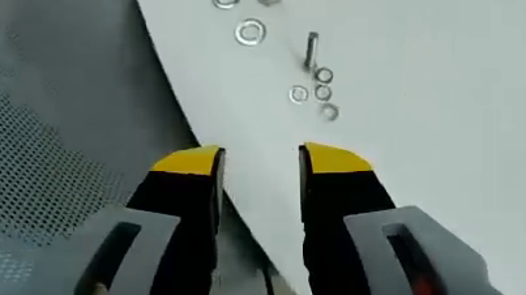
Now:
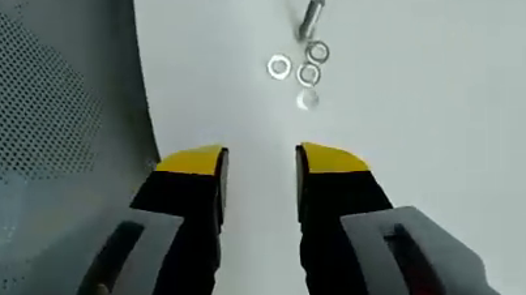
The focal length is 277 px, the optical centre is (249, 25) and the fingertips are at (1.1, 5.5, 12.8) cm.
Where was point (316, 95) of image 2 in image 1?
[332, 108]
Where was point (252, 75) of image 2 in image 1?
[279, 106]
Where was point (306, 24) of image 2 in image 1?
[309, 57]
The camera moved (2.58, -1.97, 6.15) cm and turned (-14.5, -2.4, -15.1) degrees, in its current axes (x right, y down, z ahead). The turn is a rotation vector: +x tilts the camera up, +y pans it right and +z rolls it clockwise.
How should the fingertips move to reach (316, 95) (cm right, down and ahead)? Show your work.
Same point in image 1: (332, 108)
Lens distortion: too large to triangulate
Depth ≈ 20.8 cm
Right of the camera ≈ 5.2 cm
Down from the camera ≈ 5.5 cm
From the fingertips = (right, down, depth) − fingertips = (5.2, 5.5, 20.8) − (1.1, 5.5, 12.8) = (4.1, 0.0, 8.0) cm
If I closed now, would that point be between the fingertips? no
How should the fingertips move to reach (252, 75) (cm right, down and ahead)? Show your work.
Same point in image 1: (279, 106)
Lens distortion: too large to triangulate
Depth ≈ 21.6 cm
Right of the camera = (x − centre x) × depth ÷ focal length = (252 − 249) × 21.6 ÷ 277 = 0.2 cm
Down from the camera = (y − centre y) × depth ÷ focal length = (75 − 25) × 21.6 ÷ 277 = 3.9 cm
From the fingertips = (right, down, depth) − fingertips = (0.2, 3.9, 21.6) − (1.1, 5.5, 12.8) = (-0.9, -1.6, 8.8) cm
If I closed now, would that point be between the fingertips? no
